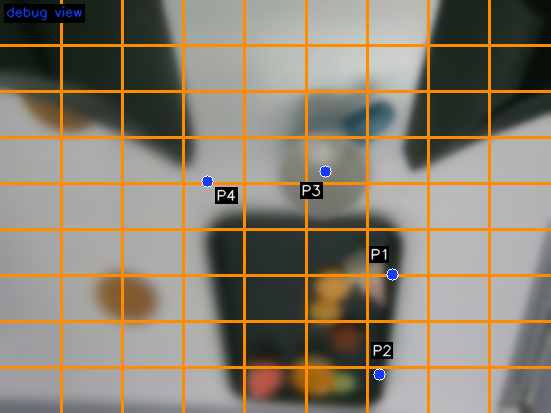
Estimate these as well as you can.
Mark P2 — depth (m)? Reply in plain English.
The depth is 0.563 meters.
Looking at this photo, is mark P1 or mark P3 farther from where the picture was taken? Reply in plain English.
Mark P1 sits farther back.
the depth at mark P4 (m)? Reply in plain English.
That's 0.453 meters.
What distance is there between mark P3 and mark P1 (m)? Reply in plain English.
They're about 0.175 meters apart.
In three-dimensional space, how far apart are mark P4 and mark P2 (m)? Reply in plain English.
It comes to 0.388 meters.
